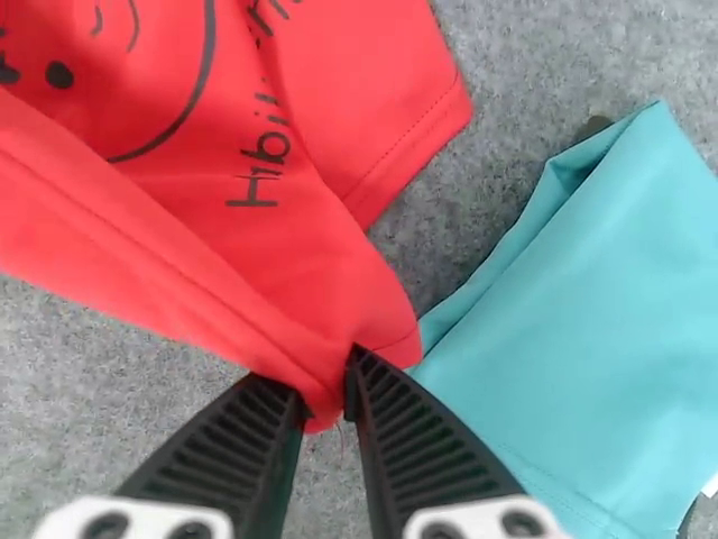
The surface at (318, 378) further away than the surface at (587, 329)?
nope
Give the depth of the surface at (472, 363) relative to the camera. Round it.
approx. 20 cm
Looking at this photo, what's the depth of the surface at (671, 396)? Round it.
approx. 21 cm
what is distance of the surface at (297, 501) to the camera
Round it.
approx. 22 cm
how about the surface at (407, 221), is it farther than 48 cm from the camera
nope
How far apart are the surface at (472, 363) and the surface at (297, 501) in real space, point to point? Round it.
approx. 10 cm
